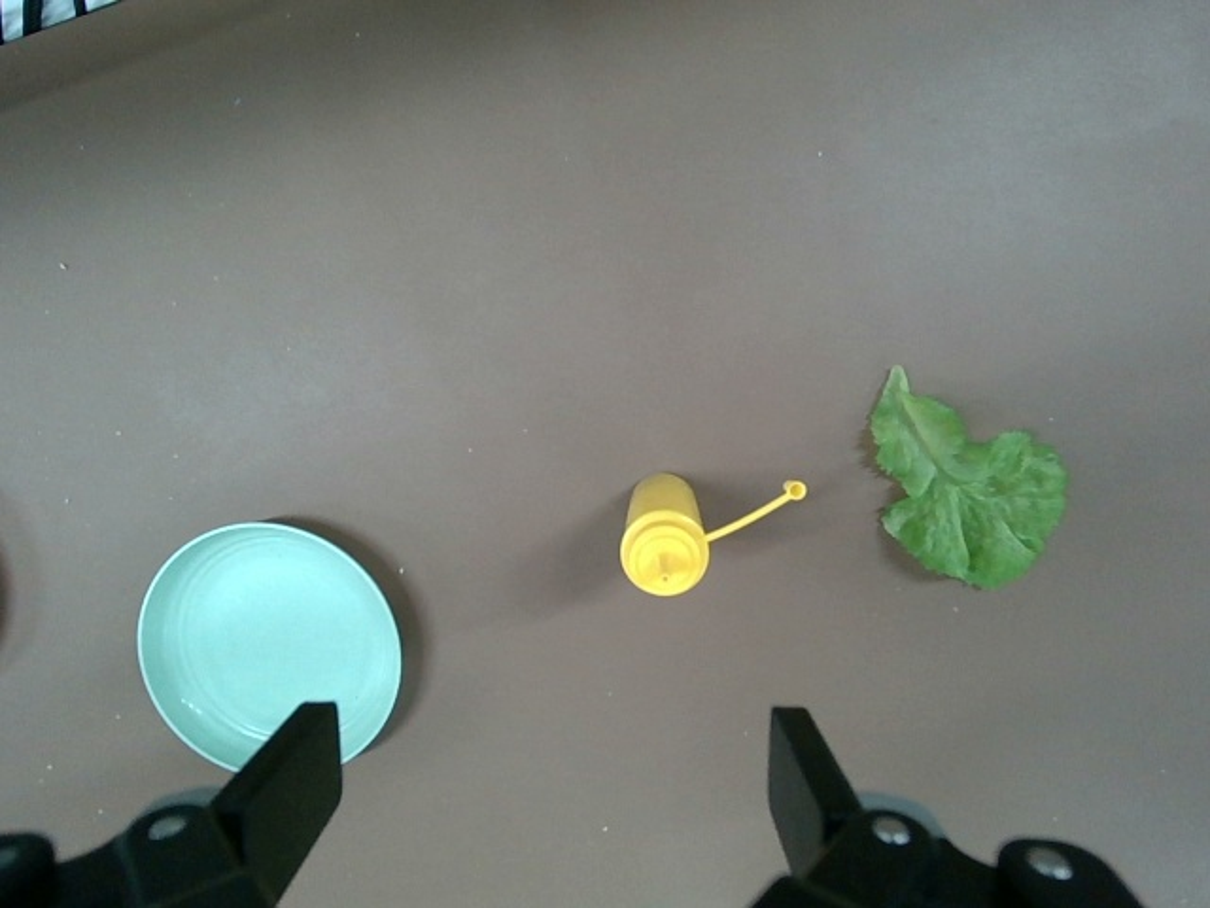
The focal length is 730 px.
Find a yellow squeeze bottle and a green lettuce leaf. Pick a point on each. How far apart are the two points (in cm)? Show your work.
Yellow squeeze bottle: at (660, 540), depth ~ 38.2 cm
Green lettuce leaf: at (967, 498), depth ~ 51.1 cm
Offset in the image plane ~ 22.4 cm
Depth offset = 51.1 - 38.2 = 12.9 cm
Straight-line distance = sqrt(offset in the image plane**2 + depth offset**2) = sqrt(22.4**2 + 12.9**2) = 25.8 cm
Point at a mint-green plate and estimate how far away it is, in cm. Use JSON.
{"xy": [271, 646], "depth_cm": 55.2}
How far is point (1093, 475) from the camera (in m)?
0.513
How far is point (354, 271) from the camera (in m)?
0.520
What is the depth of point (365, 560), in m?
0.548
